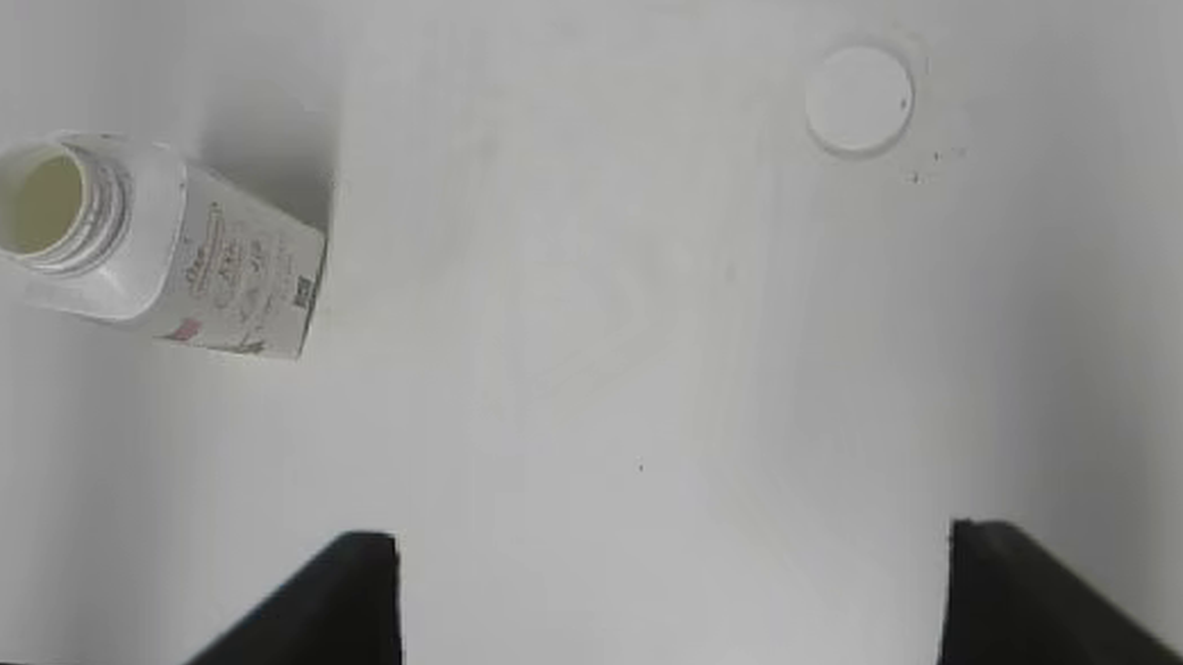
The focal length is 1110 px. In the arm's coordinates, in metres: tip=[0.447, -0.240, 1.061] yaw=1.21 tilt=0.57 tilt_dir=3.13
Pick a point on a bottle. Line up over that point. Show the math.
Bottle: pixel (155, 250)
Going straight down, the gripper lands at: (828, 528)
Gap right in the picture ~ -0.197 m
Gap up in the picture ~ 0.089 m
Picture right, in the arm's axes = (cos(yaw), sin(yaw)) = (cos(1.21), sin(1.21)) = (0.353, 0.936)
Picture up, in the arm's axes = (-sin(yaw), cos(yaw)) = (-0.936, 0.353)
Move = gap right * picture right + gap up * picture up = -0.197 * (0.353, 0.936) + 0.089 * (-0.936, 0.353) = (-0.153, -0.153) m
New position = tip + move = (0.447, -0.240) + (-0.153, -0.153) = (0.294, -0.393) m
Length of the move = sqrt((-0.153)**2 + (-0.153)**2) = 0.216 m
Lined up already (within 0.02 m)? 0.216 >= 0.02, so no
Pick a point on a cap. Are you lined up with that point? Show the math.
Cap: pixel (861, 96)
Going straight down, the gripper lands at: (828, 528)
Gap right in the picture ~ 0.016 m
Gap up in the picture ~ 0.157 m
Picture right, in the arm's axes = (cos(yaw), sin(yaw)) = (cos(1.21), sin(1.21)) = (0.353, 0.936)
Picture up, in the arm's axes = (-sin(yaw), cos(yaw)) = (-0.936, 0.353)
Move = gap right * picture right + gap up * picture up = 0.016 * (0.353, 0.936) + 0.157 * (-0.936, 0.353) = (-0.141, 0.070) m
New position = tip + move = (0.447, -0.240) + (-0.141, 0.070) = (0.306, -0.170) m
Length of the move = sqrt((-0.141)**2 + 0.070**2) = 0.157 m
Lined up (within 0.02 m)? 0.157 >= 0.02, so no
